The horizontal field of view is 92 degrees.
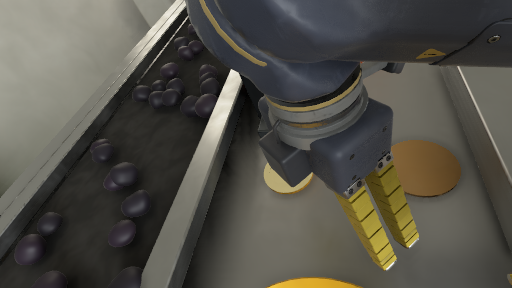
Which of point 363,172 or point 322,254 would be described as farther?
point 322,254

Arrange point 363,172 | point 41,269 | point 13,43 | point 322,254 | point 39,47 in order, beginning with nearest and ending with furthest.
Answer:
point 363,172, point 322,254, point 41,269, point 13,43, point 39,47

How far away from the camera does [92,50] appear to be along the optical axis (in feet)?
7.645

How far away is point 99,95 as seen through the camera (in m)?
0.811

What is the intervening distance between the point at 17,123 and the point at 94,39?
1024 millimetres

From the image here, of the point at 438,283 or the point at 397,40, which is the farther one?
the point at 438,283

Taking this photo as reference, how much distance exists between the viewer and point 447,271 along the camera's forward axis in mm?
290

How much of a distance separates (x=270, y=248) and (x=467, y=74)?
0.400m

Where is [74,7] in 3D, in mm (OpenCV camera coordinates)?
(-1593, -1198, 2199)

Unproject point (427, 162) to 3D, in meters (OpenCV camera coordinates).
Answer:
(0.256, 0.028, 0.374)

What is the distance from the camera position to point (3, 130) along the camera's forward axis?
1719 mm

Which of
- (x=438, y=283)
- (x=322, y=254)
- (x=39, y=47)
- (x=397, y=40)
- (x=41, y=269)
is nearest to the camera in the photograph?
(x=397, y=40)

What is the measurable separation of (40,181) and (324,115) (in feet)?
2.286

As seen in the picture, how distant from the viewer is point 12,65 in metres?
1.781

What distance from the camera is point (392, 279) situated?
0.993ft

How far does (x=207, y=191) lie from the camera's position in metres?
0.412

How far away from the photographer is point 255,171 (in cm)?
47.8

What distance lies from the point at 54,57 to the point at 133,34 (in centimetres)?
94.1

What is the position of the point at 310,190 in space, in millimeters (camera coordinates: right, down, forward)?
(90, 77, 414)

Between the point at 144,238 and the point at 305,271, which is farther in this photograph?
the point at 144,238

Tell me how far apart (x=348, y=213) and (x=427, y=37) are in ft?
0.463

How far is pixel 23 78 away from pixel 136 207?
2.140 meters

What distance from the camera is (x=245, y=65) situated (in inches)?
5.04
